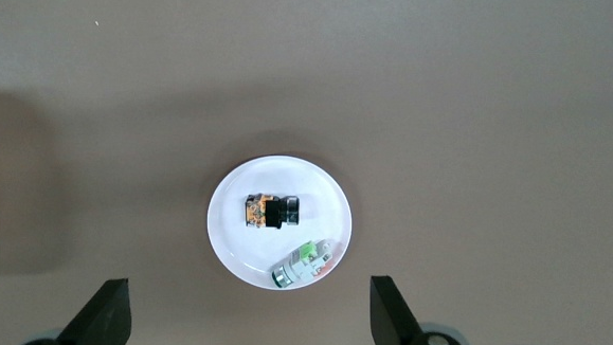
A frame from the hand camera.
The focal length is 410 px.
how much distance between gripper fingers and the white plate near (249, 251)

The gap is 39.7 centimeters.

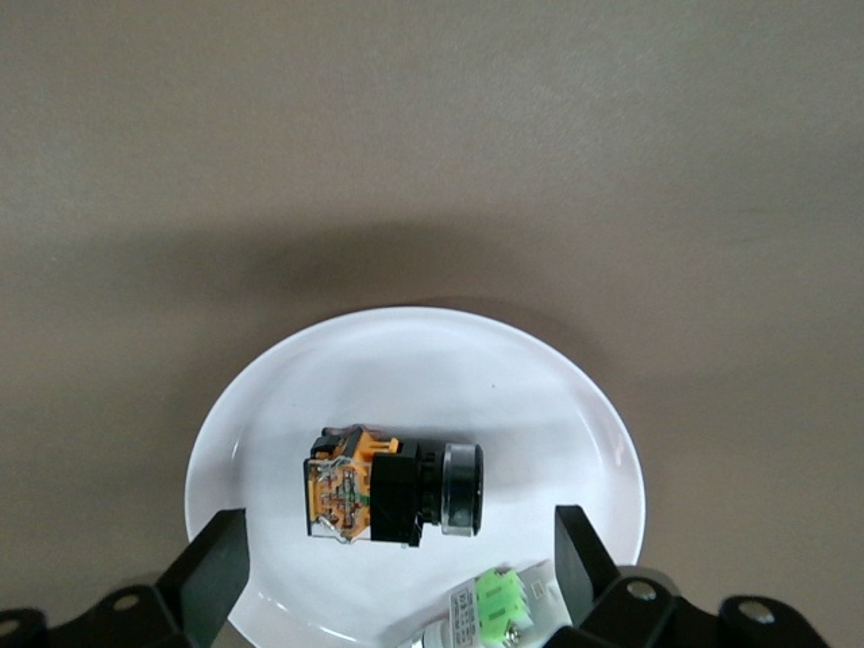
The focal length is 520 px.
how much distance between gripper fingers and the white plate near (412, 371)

The gap is 6.2 centimeters.

